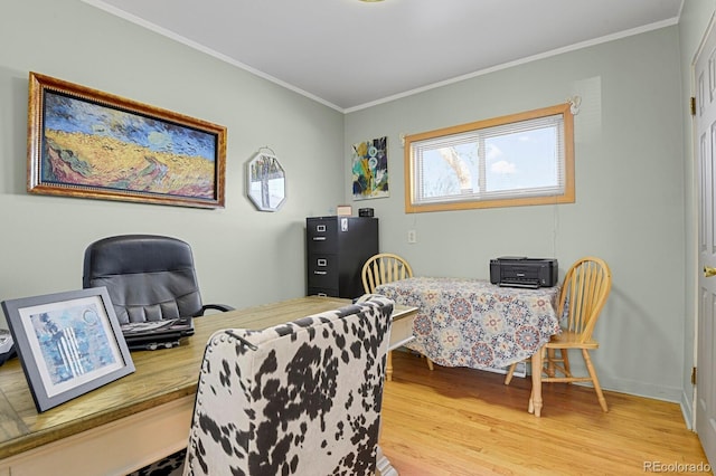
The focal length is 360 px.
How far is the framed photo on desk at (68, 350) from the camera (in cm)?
78.3
